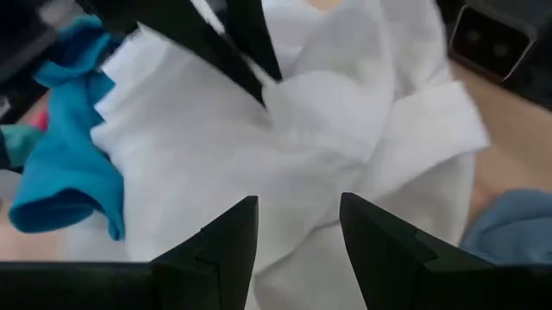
Is the white garment at pixel x=366, y=129 located at the right of the gripper, in this picture? Answer: yes
Determine if the end effector, advanced 2 inches along its pointing direction, would still be short of the cloth at pixel x=72, y=182. Answer: yes
What's the forward offset of the white garment at pixel x=366, y=129 from the fingertips along the tool axis? Answer: About 0.7 inches, forward only.
